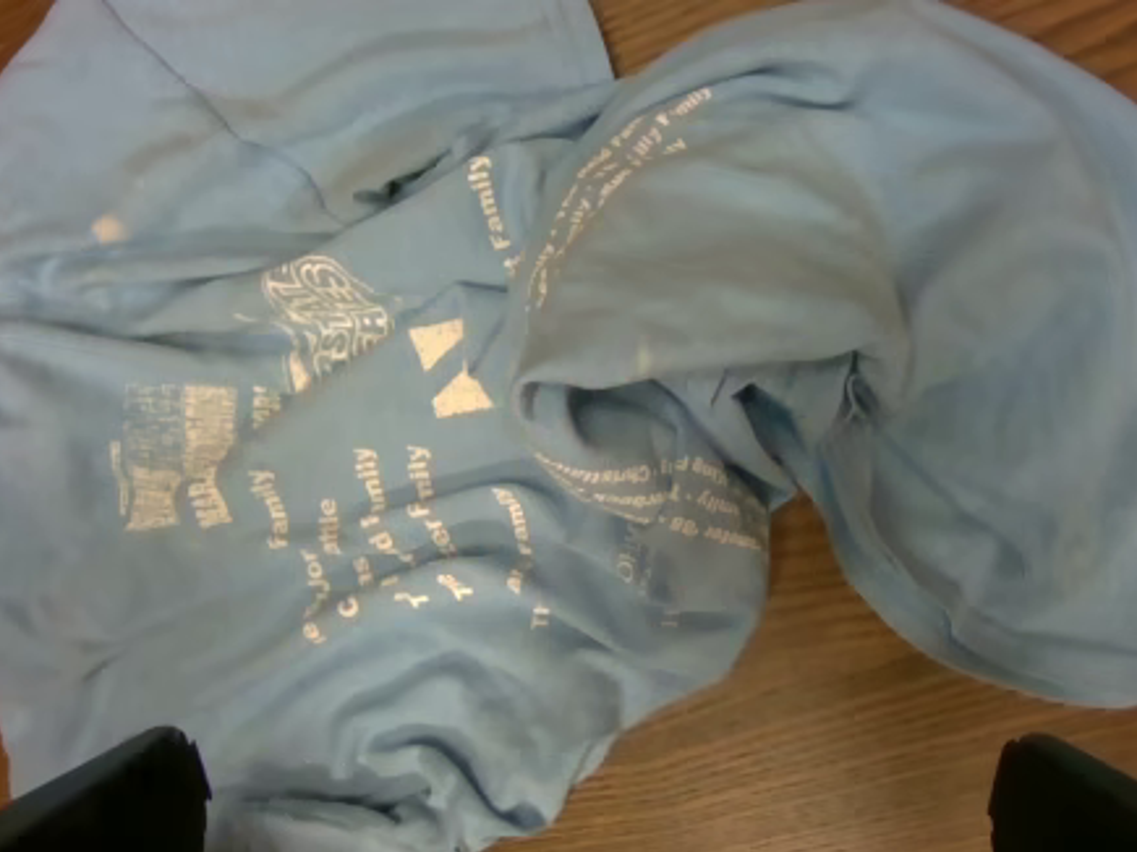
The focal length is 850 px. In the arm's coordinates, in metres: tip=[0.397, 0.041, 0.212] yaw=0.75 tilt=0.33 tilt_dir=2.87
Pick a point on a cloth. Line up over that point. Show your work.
Cloth: pixel (369, 325)
Going straight down, the gripper lands at: (706, 483)
Offset right in the image ≈ -0.131 m
Offset up in the image ≈ 0.054 m
Image right, in the arm's axes = (cos(yaw), sin(yaw)) = (cos(0.75), sin(0.75)) = (0.732, 0.682)
Image up, in the arm's axes = (-sin(yaw), cos(yaw)) = (-0.682, 0.732)
Move = offset right × image right + offset up × image up = -0.131 × (0.732, 0.682) + 0.054 × (-0.682, 0.732) = (-0.133, -0.050) m
Target = tip + move = (0.397, 0.041) + (-0.133, -0.050) = (0.264, -0.009) m
Length of the move = √((-0.133)² + (-0.050)²) = 0.142 m
Lined up already (within 0.02 m)? 0.142 ≥ 0.02, so no
